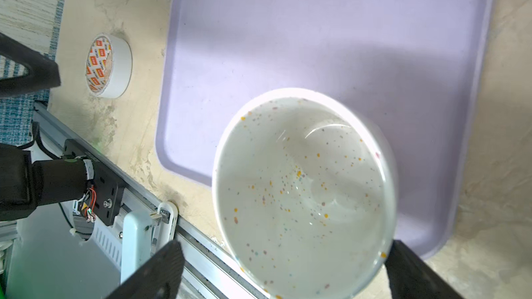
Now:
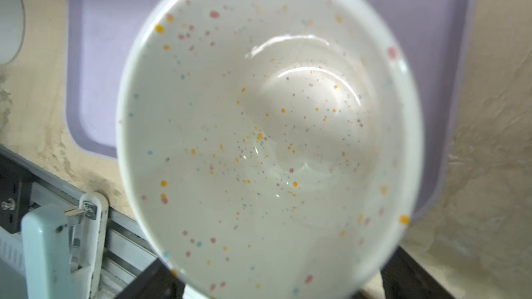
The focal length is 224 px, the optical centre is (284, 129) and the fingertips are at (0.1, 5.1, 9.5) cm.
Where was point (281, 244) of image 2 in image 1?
[309, 262]
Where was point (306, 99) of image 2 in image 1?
[337, 147]
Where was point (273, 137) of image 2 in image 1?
[310, 175]
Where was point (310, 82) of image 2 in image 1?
[340, 134]
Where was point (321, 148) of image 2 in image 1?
[348, 188]
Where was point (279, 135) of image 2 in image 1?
[314, 174]
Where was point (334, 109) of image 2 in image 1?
[359, 158]
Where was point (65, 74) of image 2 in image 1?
[157, 110]
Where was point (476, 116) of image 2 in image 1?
[486, 175]
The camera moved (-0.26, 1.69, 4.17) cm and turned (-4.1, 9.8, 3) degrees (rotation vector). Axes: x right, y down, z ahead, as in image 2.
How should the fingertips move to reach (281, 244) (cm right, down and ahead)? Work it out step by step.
In image 1: (309, 262)
Lens distortion: small
With the camera's turn undone = (309, 262) rotated by (4.1, -9.8, -3) degrees = (277, 240)
Shift in x = 277 - 281 = -4 px, too small to triangulate
Estimated depth ≈ 8.6 cm
Right of the camera ≈ -0.1 cm
Down from the camera ≈ 4.1 cm
Offset = (right, down, depth) - fingertips = (-0.1, 4.1, 8.6) - (0.1, 5.1, 9.5) = (-0.2, -1.0, -0.9) cm
Would closing now pinch that exact spot? maybe
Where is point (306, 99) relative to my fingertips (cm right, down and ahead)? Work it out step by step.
In image 1: (337, 147)
Lens distortion: small, but non-square pixels can throw off triangulation
Estimated depth ≈ 14.0 cm
Right of the camera = (x - centre x) · depth / focal length = (306 - 284) · 14.0 / 224 = 1.4 cm
Down from the camera = (y - centre y) · depth / focal length = (99 - 129) · 14.0 / 224 = -1.9 cm
Offset = (right, down, depth) - fingertips = (1.4, -1.9, 14.0) - (0.1, 5.1, 9.5) = (1.3, -7.0, 4.5) cm
Would closing now pinch that exact spot? no
